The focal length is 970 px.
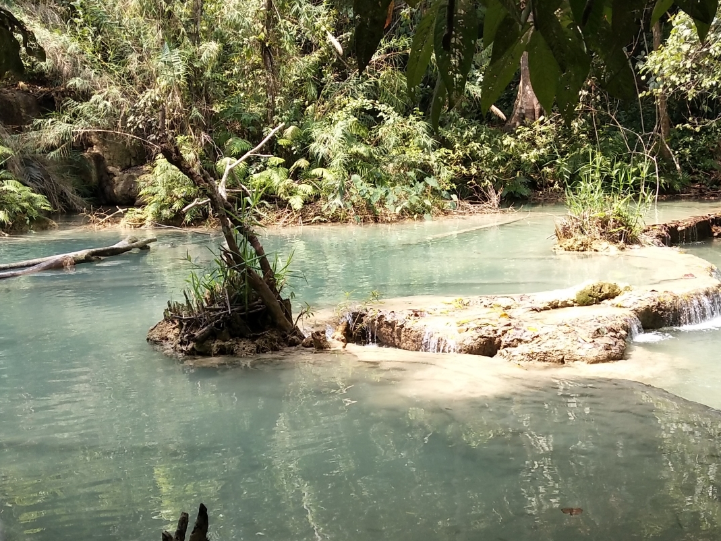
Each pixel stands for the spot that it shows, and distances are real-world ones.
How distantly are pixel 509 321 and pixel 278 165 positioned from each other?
1257 cm

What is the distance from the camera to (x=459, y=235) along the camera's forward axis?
16.0m

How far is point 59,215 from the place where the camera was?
67.7 feet

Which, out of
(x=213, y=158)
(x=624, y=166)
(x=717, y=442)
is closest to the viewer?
(x=717, y=442)

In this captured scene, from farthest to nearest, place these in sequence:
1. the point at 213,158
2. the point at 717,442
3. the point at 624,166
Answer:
the point at 213,158 → the point at 624,166 → the point at 717,442

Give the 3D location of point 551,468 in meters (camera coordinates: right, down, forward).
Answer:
(1.01, 1.05, 5.02)

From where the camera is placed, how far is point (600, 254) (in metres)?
12.5

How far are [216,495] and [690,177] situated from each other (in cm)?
1851

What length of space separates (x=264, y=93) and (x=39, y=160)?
489 centimetres

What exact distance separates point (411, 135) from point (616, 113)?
5.04m

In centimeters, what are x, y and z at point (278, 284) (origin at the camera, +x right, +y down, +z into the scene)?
(-69, 12, 833)

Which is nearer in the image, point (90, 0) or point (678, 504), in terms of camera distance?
point (678, 504)

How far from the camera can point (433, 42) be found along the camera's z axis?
148cm

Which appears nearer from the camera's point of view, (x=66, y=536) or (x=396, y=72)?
(x=66, y=536)

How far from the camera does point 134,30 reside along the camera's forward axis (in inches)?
796

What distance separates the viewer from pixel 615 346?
7.50 m

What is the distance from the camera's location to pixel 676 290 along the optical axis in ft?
29.4

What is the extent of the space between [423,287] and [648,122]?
46.4 ft

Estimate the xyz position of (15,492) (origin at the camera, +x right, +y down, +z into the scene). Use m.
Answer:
(-1.75, 1.13, 4.88)

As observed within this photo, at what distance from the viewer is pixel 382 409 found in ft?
20.5

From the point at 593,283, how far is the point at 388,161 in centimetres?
1172

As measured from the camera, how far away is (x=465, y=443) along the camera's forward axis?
217 inches

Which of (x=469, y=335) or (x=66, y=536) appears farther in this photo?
(x=469, y=335)
